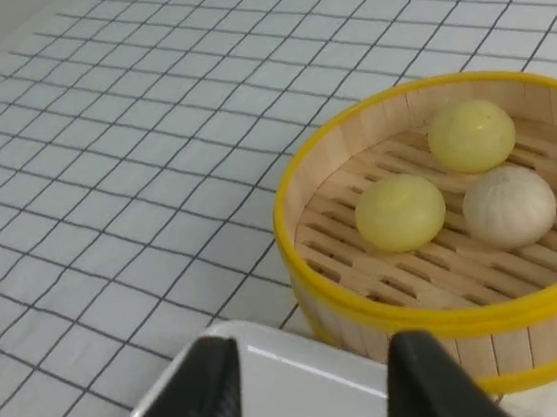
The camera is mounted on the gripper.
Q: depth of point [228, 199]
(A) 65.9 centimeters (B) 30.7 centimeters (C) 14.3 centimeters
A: (A)
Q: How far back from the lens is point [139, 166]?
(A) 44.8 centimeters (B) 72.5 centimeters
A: (B)
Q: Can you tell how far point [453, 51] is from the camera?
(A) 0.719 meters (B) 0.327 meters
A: (A)
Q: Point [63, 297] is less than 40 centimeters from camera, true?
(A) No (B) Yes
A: (A)
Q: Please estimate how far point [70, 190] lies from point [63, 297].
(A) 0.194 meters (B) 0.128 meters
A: (B)
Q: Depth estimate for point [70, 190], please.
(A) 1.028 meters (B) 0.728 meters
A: (B)
